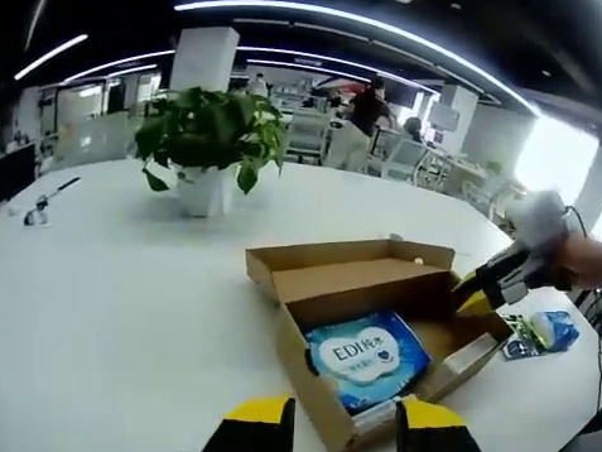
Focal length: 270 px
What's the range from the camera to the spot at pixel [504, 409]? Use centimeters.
22.6 cm.
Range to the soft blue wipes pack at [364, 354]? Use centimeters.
27.8 cm.
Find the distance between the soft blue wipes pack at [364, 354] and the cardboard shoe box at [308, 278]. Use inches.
5.1 in.
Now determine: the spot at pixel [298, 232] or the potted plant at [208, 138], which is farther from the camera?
The spot at pixel [298, 232].
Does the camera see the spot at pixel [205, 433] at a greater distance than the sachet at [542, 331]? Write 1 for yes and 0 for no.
0
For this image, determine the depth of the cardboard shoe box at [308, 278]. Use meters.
0.362 m.
